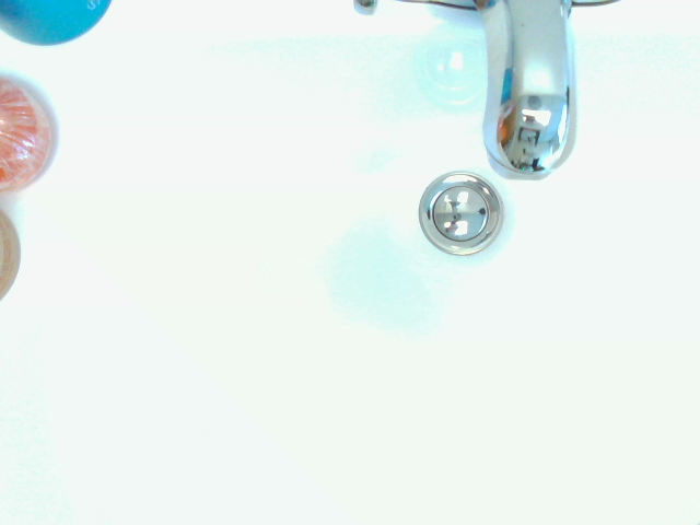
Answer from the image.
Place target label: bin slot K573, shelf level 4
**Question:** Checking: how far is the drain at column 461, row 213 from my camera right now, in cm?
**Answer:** 47.5 centimetres

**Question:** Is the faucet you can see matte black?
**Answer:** No, the faucet is shiny silver chrome.

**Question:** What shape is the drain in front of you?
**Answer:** Round

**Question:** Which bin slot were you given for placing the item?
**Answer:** The bin slot is K573.

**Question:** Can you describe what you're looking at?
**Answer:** I'm looking down at a bright white sink with a shiny chrome faucet and a metal drain, and parts of a blue, a reddish and a tan object show along the left side.

